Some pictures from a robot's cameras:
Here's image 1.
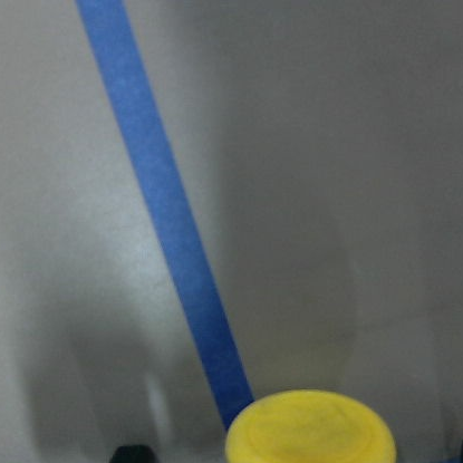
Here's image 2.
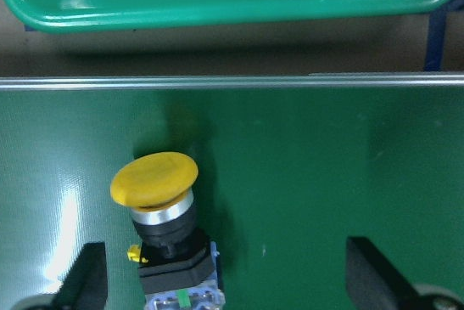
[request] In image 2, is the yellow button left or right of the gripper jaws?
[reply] left
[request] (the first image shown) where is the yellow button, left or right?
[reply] right
